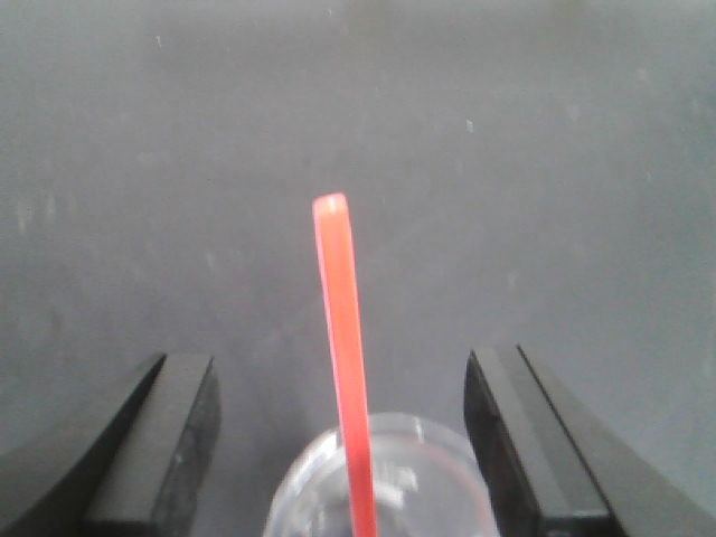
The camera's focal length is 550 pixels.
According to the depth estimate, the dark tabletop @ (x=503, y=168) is 29.5 centimeters from the camera.
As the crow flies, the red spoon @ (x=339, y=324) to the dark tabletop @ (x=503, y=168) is 20.9 centimeters.
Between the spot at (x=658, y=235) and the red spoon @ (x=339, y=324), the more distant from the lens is the spot at (x=658, y=235).
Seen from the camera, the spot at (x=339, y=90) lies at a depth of 31.6 centimeters.
